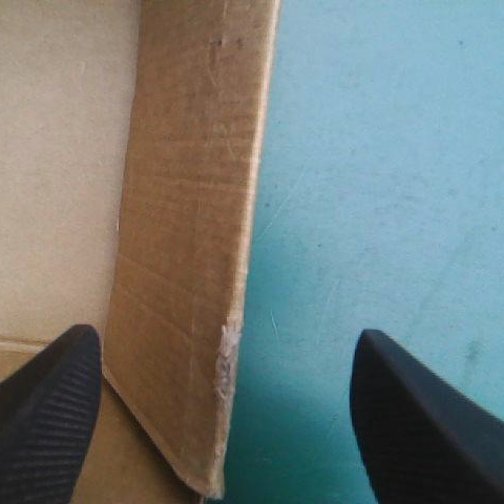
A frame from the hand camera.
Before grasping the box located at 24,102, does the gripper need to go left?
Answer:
yes
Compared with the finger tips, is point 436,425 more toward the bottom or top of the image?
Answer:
bottom
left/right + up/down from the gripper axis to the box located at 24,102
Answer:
left: 9.3 centimeters, up: 4.2 centimeters
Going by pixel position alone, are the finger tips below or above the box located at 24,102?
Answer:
below
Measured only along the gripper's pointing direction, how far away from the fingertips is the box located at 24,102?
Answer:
14.4 centimeters
